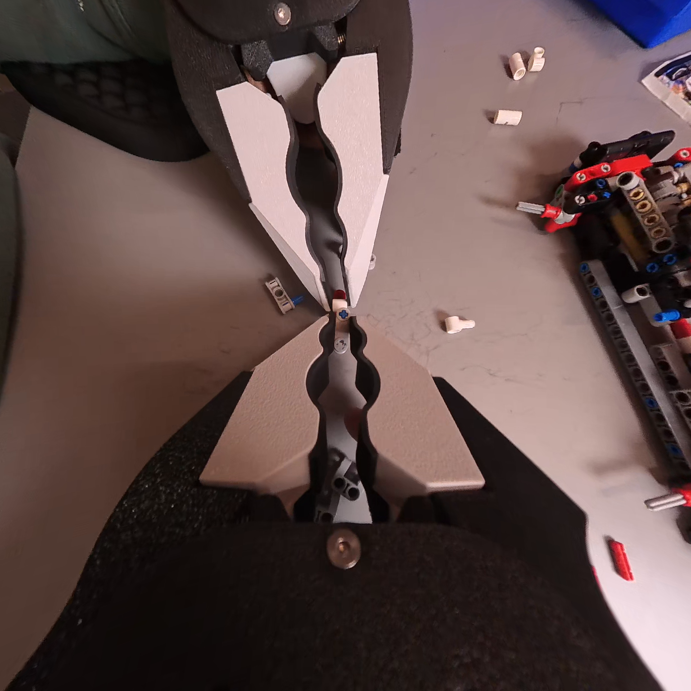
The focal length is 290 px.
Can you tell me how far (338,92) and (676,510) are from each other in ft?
0.819

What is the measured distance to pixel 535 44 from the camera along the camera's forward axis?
8.96 inches

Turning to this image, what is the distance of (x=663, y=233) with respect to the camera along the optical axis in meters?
0.144

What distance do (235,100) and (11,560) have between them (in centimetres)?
23.7

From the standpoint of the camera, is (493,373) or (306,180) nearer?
(493,373)

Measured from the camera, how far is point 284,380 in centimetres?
9.2

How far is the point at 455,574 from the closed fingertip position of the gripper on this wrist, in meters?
0.119

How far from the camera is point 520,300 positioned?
0.175 metres

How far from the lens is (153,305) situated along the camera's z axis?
0.176 m

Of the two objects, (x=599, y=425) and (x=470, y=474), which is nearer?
(x=470, y=474)

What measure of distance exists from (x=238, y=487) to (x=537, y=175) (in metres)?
0.251

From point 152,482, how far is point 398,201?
0.197m

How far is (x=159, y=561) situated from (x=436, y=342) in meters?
0.151

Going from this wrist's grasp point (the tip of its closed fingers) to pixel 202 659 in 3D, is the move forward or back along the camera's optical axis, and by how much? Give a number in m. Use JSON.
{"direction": "back", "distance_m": 0.114}

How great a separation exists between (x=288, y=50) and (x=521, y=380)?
189mm

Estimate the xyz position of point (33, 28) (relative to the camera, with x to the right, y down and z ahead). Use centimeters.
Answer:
(-19.2, -19.5, 17.9)

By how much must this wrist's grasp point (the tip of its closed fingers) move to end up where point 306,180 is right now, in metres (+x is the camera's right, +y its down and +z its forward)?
(-0.027, -0.098, 0.045)

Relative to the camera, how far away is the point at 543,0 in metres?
0.240

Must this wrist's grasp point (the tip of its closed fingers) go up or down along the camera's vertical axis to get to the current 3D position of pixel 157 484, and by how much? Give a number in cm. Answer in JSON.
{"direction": "down", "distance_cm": 4.5}

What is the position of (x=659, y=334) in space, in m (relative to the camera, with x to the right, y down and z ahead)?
(0.180, -0.006, 0.167)

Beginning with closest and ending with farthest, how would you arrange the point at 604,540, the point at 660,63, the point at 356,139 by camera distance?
1. the point at 356,139
2. the point at 604,540
3. the point at 660,63

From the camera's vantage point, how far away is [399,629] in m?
0.041

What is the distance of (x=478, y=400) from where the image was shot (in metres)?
0.160

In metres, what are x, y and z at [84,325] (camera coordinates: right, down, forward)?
(-0.156, -0.012, 0.173)

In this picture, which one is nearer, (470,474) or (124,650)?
(124,650)

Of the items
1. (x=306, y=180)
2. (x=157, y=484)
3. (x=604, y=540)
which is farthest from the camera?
(x=306, y=180)

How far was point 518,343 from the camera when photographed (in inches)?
6.61
